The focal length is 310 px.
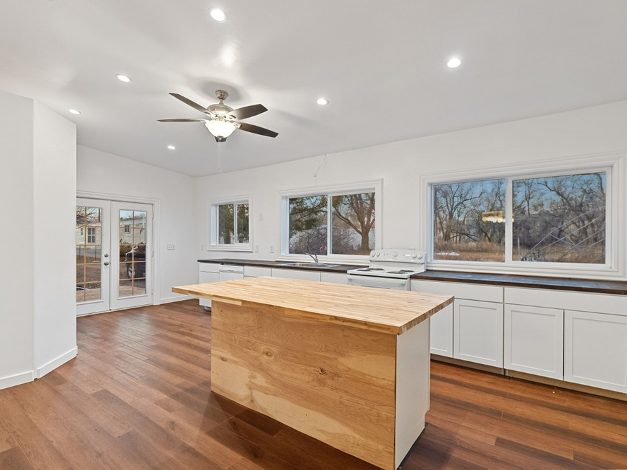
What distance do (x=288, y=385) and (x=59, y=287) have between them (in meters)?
2.84

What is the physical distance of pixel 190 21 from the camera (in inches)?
85.0

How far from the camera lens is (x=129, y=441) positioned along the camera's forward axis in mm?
1957

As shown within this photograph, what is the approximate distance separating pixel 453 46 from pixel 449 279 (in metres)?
1.97

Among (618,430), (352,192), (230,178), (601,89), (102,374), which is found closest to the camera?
(618,430)

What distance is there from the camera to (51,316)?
3.19 m

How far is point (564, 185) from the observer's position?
2.99m

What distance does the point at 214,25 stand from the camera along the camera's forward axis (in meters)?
2.17

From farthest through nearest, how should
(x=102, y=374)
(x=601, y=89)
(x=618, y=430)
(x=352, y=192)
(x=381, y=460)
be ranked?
(x=352, y=192)
(x=102, y=374)
(x=601, y=89)
(x=618, y=430)
(x=381, y=460)

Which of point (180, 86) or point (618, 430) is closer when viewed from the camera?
point (618, 430)

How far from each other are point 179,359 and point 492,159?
388 centimetres

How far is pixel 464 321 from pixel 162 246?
526 cm

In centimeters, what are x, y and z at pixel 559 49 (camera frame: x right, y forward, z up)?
(168, 206, 126)

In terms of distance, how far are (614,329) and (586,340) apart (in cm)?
20

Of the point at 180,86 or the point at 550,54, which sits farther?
the point at 180,86

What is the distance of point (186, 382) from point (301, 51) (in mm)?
2889

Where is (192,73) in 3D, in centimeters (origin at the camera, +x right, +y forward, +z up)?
(-106, 276, 142)

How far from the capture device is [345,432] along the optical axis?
1.81 metres

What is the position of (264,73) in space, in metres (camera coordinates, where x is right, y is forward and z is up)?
(-0.41, 2.67, 1.38)

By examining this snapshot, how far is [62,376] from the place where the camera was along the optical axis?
2942 millimetres

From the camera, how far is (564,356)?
2.47 metres

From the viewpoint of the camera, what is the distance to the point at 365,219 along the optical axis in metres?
4.36

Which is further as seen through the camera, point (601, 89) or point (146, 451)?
point (601, 89)
